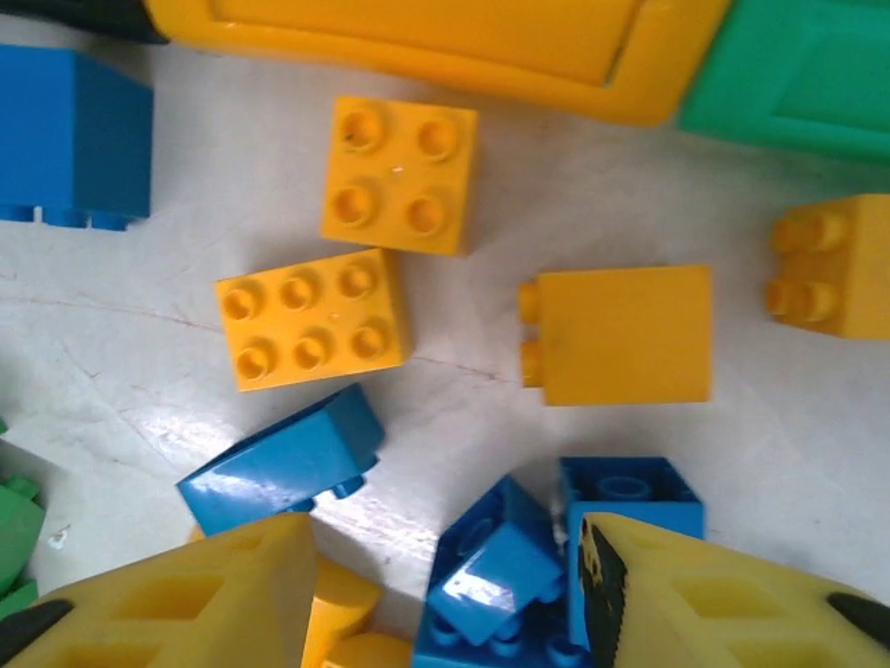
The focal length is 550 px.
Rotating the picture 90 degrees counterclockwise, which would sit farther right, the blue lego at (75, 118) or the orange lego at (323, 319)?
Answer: The orange lego
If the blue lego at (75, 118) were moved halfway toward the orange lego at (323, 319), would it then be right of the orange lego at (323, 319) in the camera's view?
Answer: No
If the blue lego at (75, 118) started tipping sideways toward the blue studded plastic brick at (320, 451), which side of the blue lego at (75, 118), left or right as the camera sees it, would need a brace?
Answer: Right
